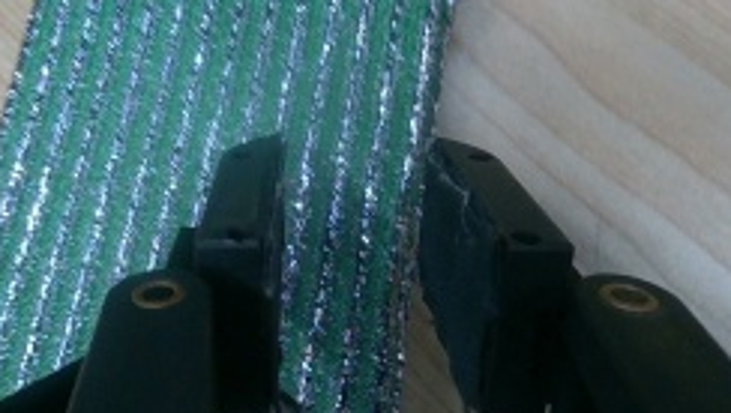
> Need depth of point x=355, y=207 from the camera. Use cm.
11.4 cm
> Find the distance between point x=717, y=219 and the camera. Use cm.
13.5 cm
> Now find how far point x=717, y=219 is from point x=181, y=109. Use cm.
10.6 cm
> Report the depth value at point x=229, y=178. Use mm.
87 mm
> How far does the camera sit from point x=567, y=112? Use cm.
13.9 cm
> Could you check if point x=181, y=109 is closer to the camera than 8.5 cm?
No
